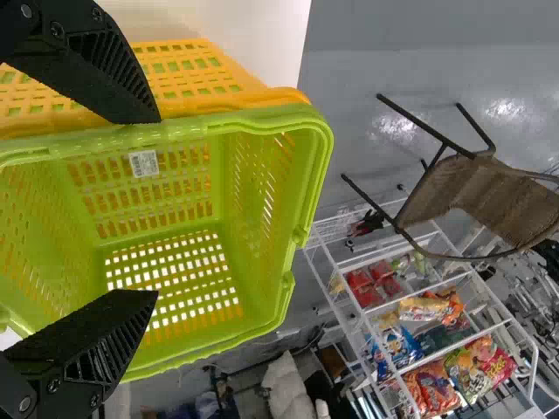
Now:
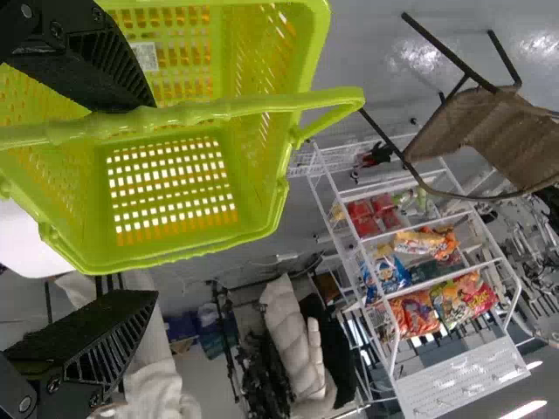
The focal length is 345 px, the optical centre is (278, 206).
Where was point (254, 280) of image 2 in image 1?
[255, 361]
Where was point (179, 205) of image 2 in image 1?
[181, 304]
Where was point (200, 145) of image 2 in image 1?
[200, 239]
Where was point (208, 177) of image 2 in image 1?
[209, 271]
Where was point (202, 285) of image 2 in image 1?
[199, 373]
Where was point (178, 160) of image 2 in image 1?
[178, 256]
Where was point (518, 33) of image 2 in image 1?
[482, 103]
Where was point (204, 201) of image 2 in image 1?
[207, 297]
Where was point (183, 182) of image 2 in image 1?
[184, 278]
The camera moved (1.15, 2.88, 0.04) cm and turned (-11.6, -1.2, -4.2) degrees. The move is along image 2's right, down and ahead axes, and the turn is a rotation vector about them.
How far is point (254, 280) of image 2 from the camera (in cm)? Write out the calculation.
Match in image 1: (255, 361)
Lens distortion: small
With the camera's turn undone = (255, 361) rotated by (11.6, 1.2, 4.2) degrees = (255, 281)
Shift in x = 255 - 254 = 1 px, too small to triangulate
Estimated depth ~ 378.5 cm
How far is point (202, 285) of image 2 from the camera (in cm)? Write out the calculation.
Match in image 1: (199, 373)
Lens distortion: small
With the camera's turn undone = (199, 373) rotated by (11.6, 1.2, 4.2) degrees = (203, 288)
Shift in y = 288 - 285 = 3 px, too small to triangulate
Estimated depth ~ 347.5 cm
